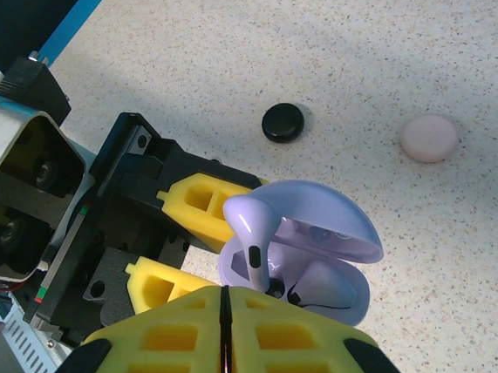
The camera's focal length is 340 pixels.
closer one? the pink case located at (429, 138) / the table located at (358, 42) pink case
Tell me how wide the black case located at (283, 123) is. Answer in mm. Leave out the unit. 48
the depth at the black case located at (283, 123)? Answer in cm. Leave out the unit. 39.0
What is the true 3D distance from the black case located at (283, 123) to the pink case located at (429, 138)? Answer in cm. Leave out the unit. 14.7
